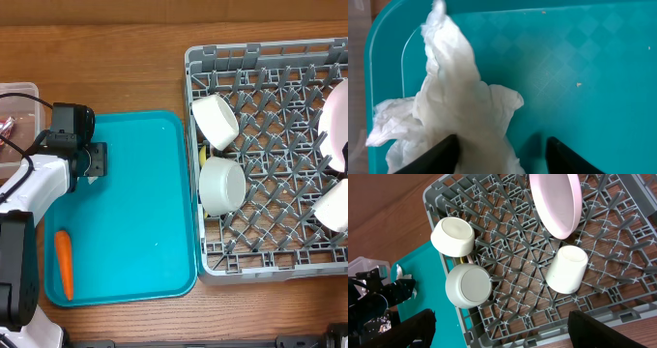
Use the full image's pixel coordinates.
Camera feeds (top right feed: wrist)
- forward fingertip travel left to the crumpled white napkin at (451, 109): 10 mm
- the crumpled white napkin at (451, 109) lateral side vs the fingertips: left
- the crumpled white napkin at (451, 109) height off gripper centerline, wrist view: 18 mm up
